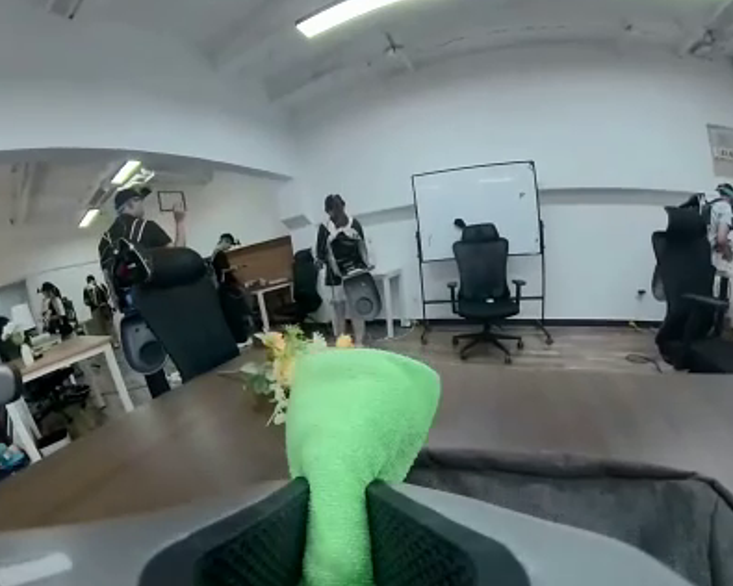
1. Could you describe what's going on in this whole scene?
A gripper holds a green cloth above a brown table, with some flowers just beyond it. Behind the table is a white-walled room with black office chairs and a whiteboard on a stand. Several people are standing around the room, some of them wearing caps and gear on their backs.
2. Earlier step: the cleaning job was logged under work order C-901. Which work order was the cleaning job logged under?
Work order C-901
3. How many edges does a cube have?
12 edges
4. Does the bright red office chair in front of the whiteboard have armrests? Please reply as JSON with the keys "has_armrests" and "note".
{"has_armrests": true, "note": "The chair in front of the whiteboard is black, not bright red."}
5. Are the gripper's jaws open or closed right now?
The jaws are closed around a green cloth.
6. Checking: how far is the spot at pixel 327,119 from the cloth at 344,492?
~3.93 metres
